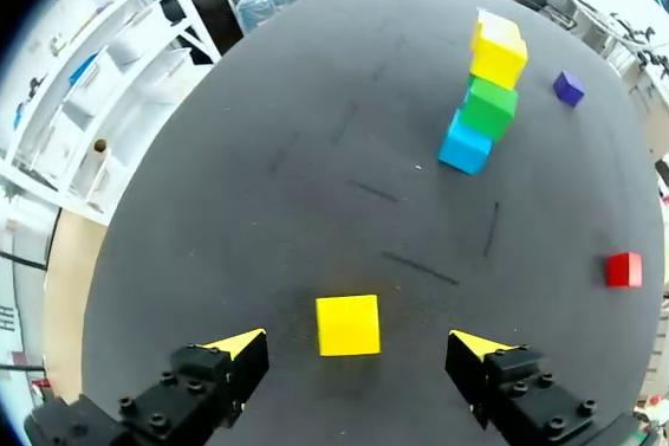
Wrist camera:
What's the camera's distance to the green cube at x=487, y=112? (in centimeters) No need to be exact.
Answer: Approximately 12 centimeters.
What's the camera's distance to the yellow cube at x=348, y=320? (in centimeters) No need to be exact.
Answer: Approximately 12 centimeters.
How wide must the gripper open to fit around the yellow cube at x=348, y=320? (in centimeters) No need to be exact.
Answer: 3 centimeters or so.
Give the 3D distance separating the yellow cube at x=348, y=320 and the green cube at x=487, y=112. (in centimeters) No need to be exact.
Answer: The distance is about 15 centimeters.
